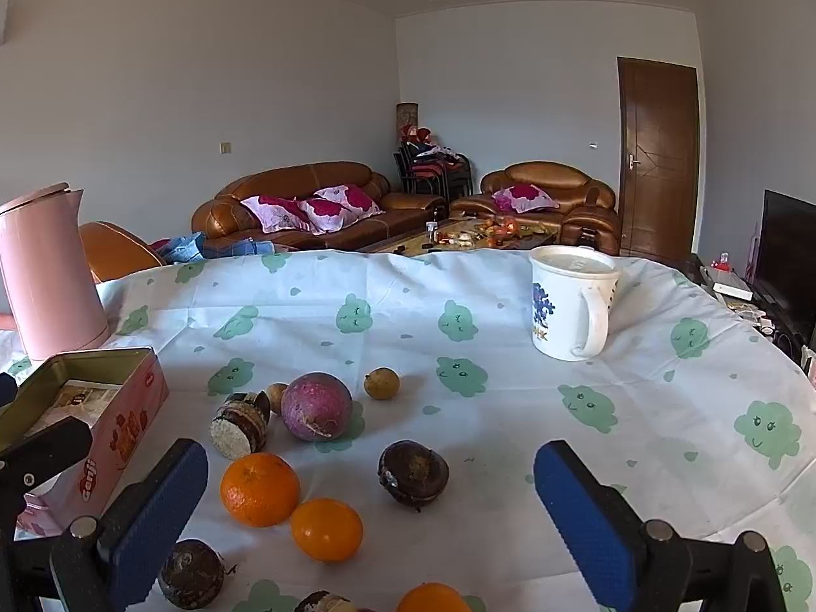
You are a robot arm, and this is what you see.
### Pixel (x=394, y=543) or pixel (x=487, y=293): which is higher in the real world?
pixel (x=487, y=293)

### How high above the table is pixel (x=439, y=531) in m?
0.000

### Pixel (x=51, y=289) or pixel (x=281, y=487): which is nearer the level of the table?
pixel (x=281, y=487)

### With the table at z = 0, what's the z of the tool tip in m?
0.107

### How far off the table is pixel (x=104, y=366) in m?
0.028

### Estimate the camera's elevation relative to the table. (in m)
0.197

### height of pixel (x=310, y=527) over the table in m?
0.025

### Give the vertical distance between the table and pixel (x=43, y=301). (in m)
0.088

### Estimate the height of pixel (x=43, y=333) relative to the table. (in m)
0.048

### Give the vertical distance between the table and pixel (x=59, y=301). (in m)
0.080

